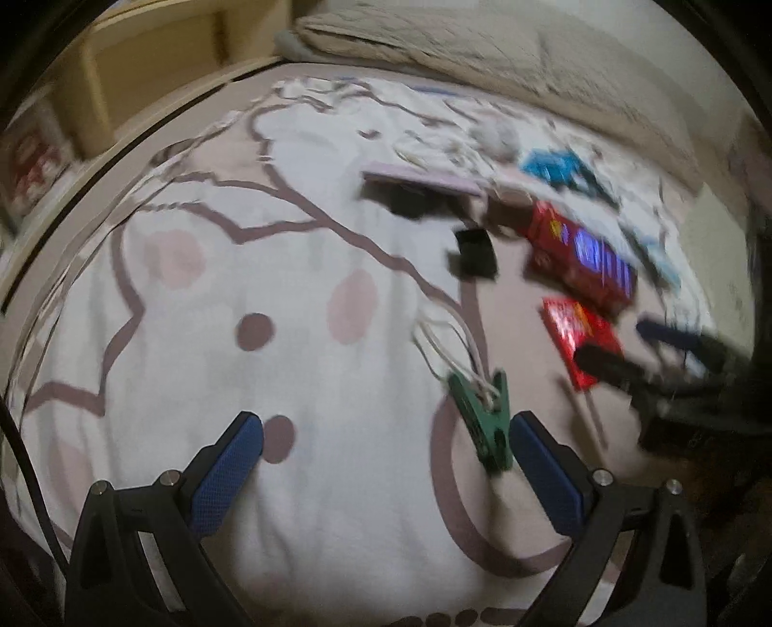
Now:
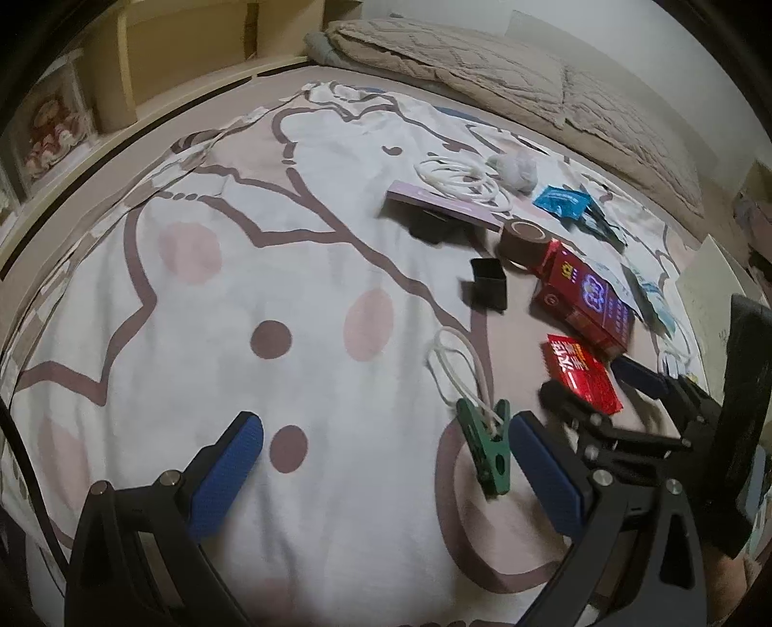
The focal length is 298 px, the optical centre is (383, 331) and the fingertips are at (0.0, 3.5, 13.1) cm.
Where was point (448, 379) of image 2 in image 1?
[438, 355]
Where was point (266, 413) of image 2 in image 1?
[255, 406]
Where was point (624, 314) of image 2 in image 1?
[625, 270]
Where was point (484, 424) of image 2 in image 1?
[480, 397]
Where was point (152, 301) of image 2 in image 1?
[141, 310]
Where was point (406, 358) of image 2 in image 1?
[392, 336]
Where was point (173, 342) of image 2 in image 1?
[163, 346]
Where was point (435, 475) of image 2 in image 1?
[430, 452]
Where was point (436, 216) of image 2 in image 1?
[416, 192]
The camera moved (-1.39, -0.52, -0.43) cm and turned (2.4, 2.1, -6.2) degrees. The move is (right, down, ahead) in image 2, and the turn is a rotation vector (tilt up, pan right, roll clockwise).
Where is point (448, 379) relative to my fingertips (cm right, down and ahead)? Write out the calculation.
Match in image 1: (438, 355)
Lens distortion: too large to triangulate
Depth by eye ≈ 15.5 cm
Right of the camera ≈ 3.5 cm
Down from the camera ≈ 2.6 cm
Offset = (right, down, depth) − fingertips = (3.5, 2.6, 15.5) − (0.0, 3.5, 13.1) = (3.5, -0.9, 2.4) cm
Is that point where the fingertips would close? no
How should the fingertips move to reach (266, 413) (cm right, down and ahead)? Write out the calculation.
Match in image 1: (255, 406)
Lens distortion: too large to triangulate
Depth by eye ≈ 12.3 cm
Right of the camera ≈ -5.3 cm
Down from the camera ≈ 3.7 cm
Offset = (right, down, depth) − fingertips = (-5.3, 3.7, 12.3) − (0.0, 3.5, 13.1) = (-5.3, 0.2, -0.8) cm
Is that point where the fingertips would close? no
